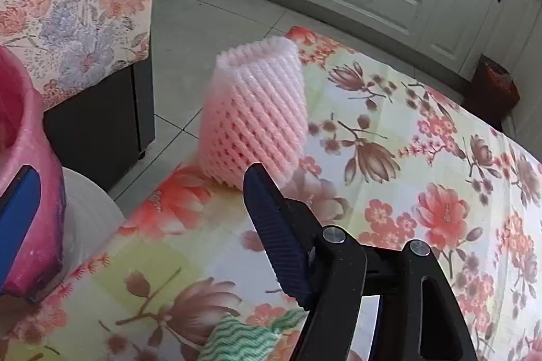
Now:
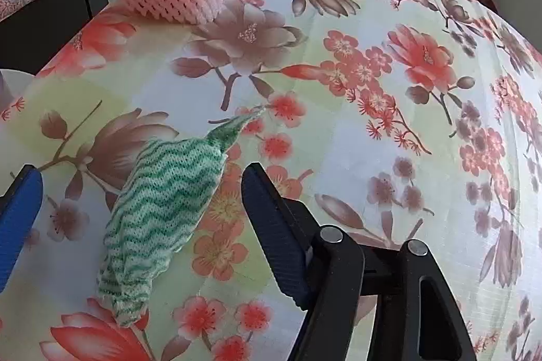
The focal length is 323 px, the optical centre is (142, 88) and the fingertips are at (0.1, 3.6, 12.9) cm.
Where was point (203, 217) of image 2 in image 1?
out of view
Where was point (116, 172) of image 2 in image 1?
[191, 329]
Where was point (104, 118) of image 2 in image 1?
[182, 283]
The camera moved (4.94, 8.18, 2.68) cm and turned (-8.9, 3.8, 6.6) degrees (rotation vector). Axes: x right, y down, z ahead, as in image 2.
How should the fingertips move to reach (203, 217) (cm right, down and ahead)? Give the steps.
In image 1: out of view, so can't triangulate
Depth ≈ 14.5 cm
Right of the camera ≈ 2.9 cm
Down from the camera ≈ 6.2 cm
From the fingertips = (right, down, depth) - fingertips = (2.9, 6.2, 14.5) - (0.1, 3.6, 12.9) = (2.8, 2.6, 1.6) cm
Would the fingertips close on that exact spot? no
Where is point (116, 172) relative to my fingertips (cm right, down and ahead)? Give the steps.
In image 1: (191, 329)
Lens distortion: too large to triangulate
Depth ≈ 16.3 cm
Right of the camera ≈ -1.3 cm
Down from the camera ≈ 4.4 cm
From the fingertips = (right, down, depth) - fingertips = (-1.3, 4.4, 16.3) - (0.1, 3.6, 12.9) = (-1.4, 0.8, 3.4) cm
Would the fingertips close on that exact spot? no
